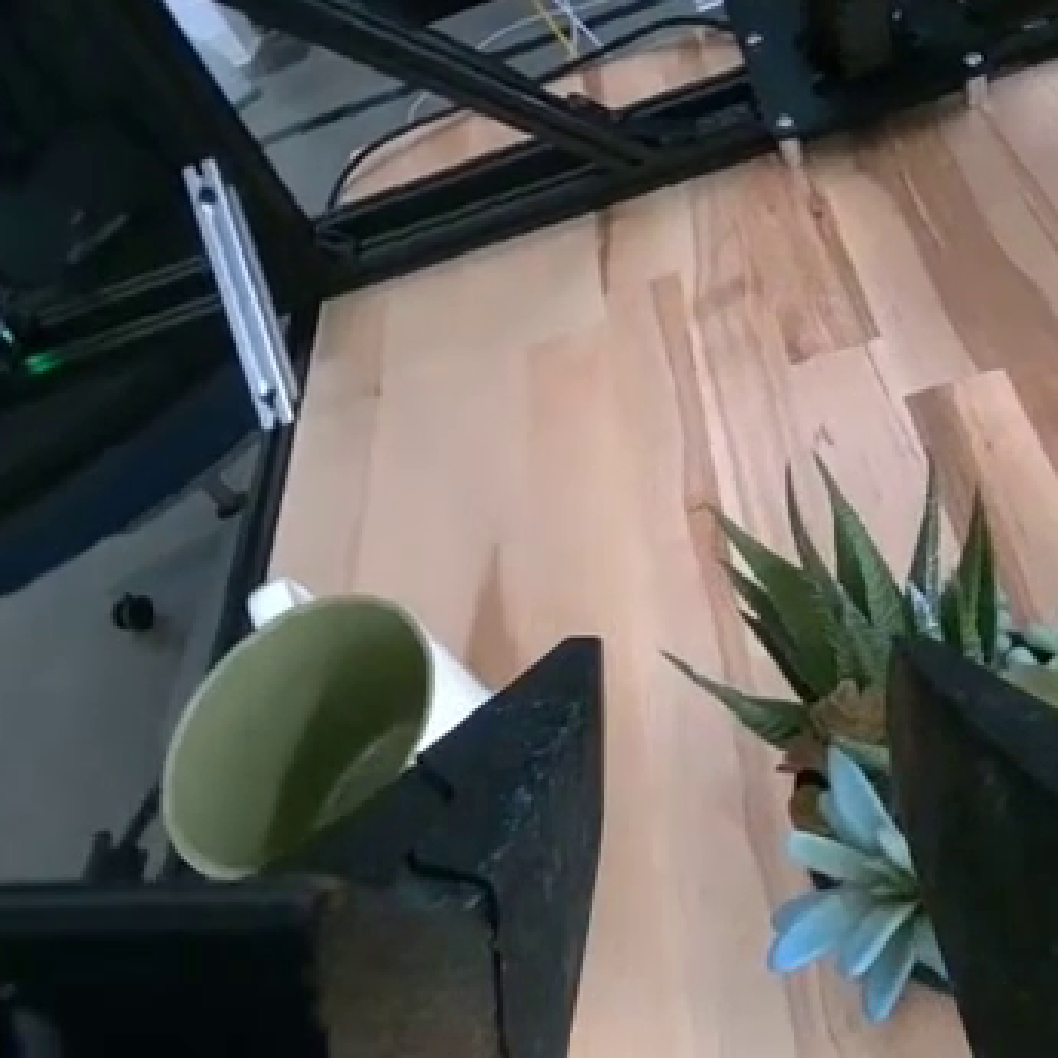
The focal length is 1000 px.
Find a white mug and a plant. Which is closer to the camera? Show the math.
White mug: at (341, 691), depth ≈ 35.3 cm
Plant: at (860, 921), depth ≈ 22.4 cm
Compare the depths: 22.4 < 35.3
Closer: plant
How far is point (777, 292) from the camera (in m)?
0.504
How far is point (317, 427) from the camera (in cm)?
54.8
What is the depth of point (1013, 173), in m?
0.509
